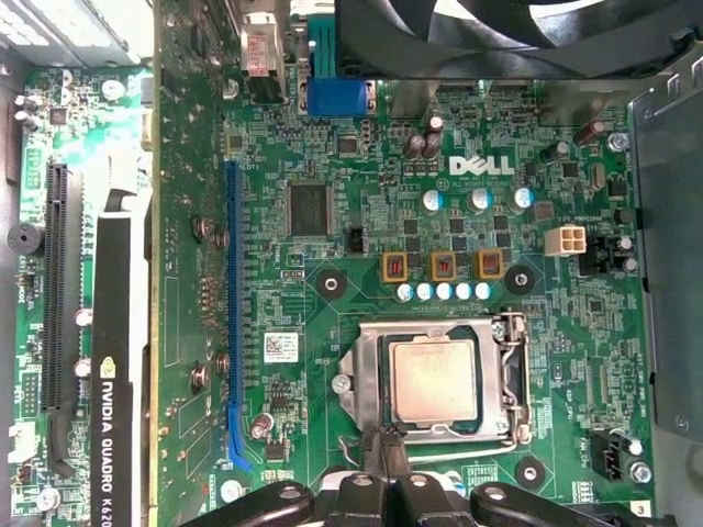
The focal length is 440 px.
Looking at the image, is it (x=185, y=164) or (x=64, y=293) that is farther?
(x=64, y=293)

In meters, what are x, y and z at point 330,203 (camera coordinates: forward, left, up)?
(0.173, 0.008, 0.026)

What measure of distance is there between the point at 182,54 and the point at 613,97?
0.509ft

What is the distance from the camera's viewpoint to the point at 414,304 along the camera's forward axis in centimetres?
17.1

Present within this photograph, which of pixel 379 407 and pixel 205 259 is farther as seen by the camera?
pixel 379 407

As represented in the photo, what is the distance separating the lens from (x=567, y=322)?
0.572ft

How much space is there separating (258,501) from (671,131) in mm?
198

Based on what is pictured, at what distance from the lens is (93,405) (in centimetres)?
9.6

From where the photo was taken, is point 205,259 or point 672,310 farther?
point 672,310

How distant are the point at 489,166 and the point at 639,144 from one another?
0.071 metres

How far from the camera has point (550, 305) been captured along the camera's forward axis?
0.174 m

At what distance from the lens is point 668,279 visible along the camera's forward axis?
17.5cm

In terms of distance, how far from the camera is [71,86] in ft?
0.562

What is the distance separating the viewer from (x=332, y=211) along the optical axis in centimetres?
17.3

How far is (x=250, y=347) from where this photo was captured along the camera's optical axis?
0.168 m

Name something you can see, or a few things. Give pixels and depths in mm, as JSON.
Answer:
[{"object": "silver-topped square cpu", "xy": [434, 379], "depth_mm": 165}, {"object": "motherboard", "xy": [363, 187], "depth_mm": 174}, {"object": "black fan", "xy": [516, 33], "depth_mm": 120}, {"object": "dark graphics card", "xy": [119, 363], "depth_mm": 97}]

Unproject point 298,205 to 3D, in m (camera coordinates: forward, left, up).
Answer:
(0.171, 0.020, 0.025)
